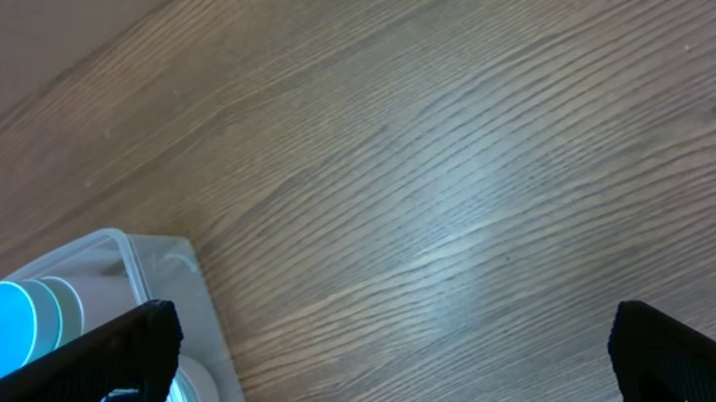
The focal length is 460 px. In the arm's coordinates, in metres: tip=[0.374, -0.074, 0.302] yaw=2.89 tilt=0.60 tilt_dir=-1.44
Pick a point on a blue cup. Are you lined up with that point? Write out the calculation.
Blue cup: at (10, 332)
Where the gripper would land if it went straight down: (475, 243)
Gap right in the picture ≈ -0.361 m
Gap up in the picture ≈ -0.073 m
Picture right, in the arm's axes = (cos(yaw), sin(yaw)) = (cos(2.89), sin(2.89)) = (-0.969, 0.249)
Picture up, in the arm's axes = (-sin(yaw), cos(yaw)) = (-0.249, -0.969)
Move = gap right × picture right + gap up × picture up = -0.361 × (-0.969, 0.249) + (-0.073) × (-0.249, -0.969) = (0.368, -0.019) m
Target = tip + move = (0.374, -0.074) + (0.368, -0.019) = (0.742, -0.093) m
Length of the move = √(0.368² + (-0.019)²) = 0.368 m
Lined up (within 0.02 m)? 0.368 ≥ 0.02, so no
